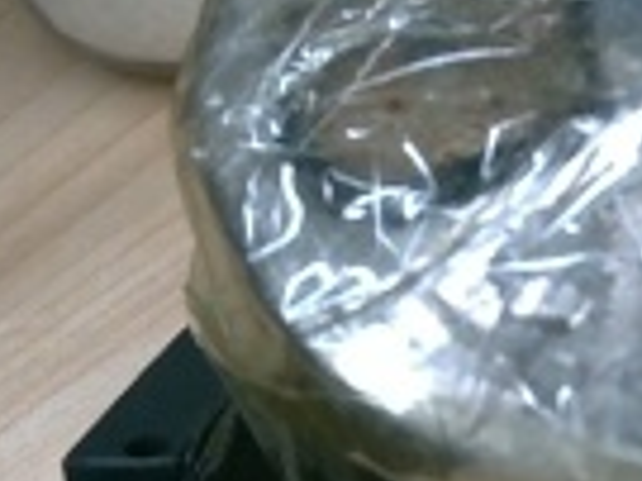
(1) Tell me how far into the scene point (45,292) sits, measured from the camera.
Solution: The camera is 8.2 inches from point (45,292).
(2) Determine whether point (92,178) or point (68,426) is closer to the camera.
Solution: Point (68,426) is nearer.
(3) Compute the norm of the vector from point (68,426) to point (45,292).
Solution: The distance is about 1.2 inches.
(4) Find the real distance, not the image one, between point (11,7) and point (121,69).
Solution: That's roughly 1.4 inches.
